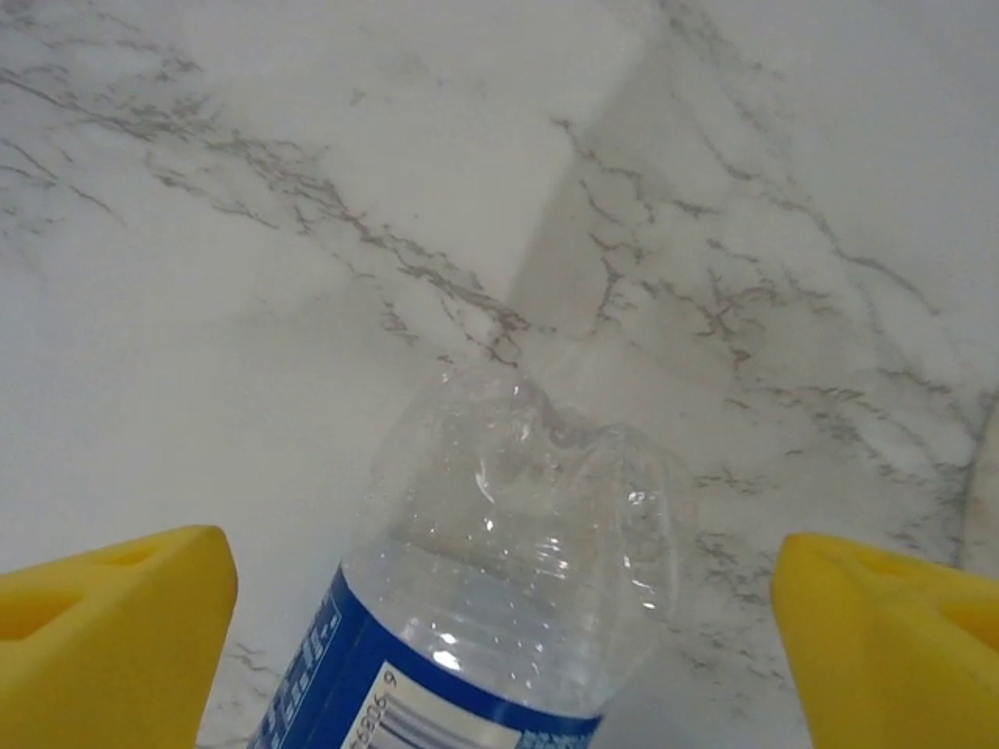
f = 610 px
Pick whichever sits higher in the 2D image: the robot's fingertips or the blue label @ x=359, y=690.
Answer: the robot's fingertips
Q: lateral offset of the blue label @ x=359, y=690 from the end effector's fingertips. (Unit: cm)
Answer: left 2.2cm
